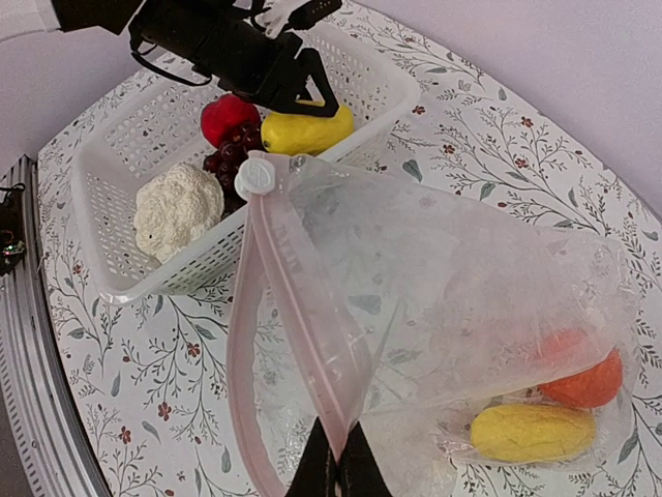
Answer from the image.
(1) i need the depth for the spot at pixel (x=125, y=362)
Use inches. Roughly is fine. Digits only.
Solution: 13
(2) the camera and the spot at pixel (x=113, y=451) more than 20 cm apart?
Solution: yes
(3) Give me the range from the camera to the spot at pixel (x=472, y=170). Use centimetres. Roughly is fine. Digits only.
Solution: 37
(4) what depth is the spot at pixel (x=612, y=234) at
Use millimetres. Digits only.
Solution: 312
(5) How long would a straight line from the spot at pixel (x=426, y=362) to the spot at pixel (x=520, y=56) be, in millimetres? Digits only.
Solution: 407
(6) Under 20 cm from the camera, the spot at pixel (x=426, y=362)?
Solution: no
